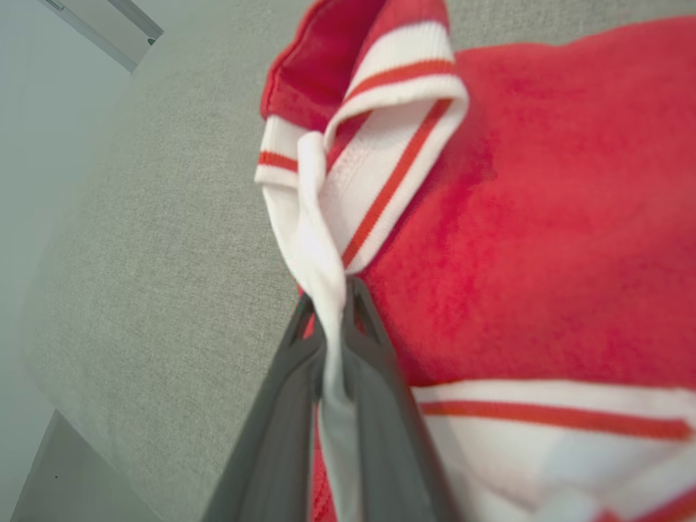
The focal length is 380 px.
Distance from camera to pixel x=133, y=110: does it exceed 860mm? no
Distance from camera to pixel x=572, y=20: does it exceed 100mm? yes
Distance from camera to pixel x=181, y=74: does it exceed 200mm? yes
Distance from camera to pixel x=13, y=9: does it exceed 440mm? yes
